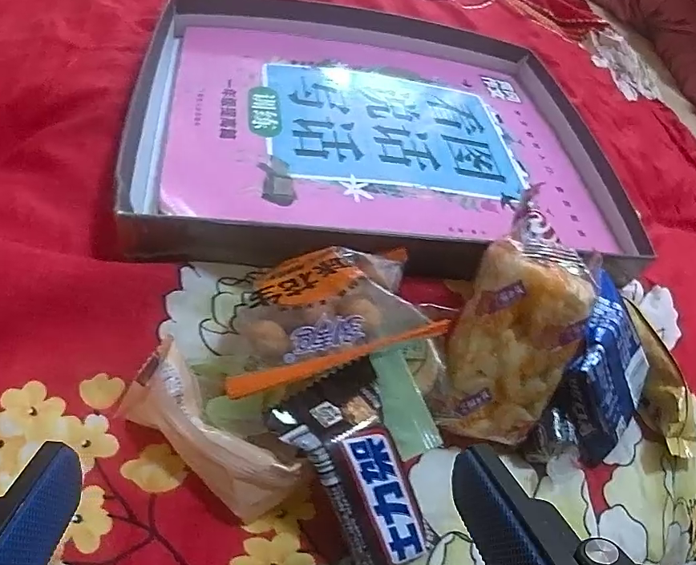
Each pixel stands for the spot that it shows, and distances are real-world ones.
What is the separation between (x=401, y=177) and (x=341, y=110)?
0.207ft

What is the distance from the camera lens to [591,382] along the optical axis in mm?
195

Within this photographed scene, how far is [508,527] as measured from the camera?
0.278 feet

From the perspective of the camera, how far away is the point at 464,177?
11.65 inches

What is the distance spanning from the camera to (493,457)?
105 mm

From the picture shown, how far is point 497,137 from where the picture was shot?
1.094 feet

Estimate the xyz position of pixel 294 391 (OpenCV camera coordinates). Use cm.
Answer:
(-1.8, 3.6, 16.2)

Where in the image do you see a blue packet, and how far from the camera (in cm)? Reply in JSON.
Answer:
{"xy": [599, 381], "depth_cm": 19.7}

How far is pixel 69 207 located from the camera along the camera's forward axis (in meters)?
0.212

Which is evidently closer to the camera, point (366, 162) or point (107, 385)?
point (107, 385)

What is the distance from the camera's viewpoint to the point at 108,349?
0.580 ft

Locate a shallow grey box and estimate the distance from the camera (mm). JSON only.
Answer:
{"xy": [631, 236], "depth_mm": 285}

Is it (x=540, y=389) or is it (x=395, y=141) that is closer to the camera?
(x=540, y=389)

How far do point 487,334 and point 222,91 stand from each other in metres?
0.214

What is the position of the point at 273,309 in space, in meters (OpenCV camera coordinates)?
(-0.026, 0.009, 0.171)

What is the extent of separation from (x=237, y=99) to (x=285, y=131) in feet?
0.130

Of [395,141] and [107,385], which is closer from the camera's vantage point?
[107,385]

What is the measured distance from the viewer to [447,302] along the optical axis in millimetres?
234

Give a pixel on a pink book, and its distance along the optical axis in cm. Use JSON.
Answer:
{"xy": [362, 148], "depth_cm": 28.4}

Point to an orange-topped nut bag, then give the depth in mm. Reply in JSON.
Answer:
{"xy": [322, 308], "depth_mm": 164}

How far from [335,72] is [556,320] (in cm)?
23.2

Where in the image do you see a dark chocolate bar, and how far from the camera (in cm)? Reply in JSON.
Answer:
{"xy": [370, 497], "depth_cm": 15.4}
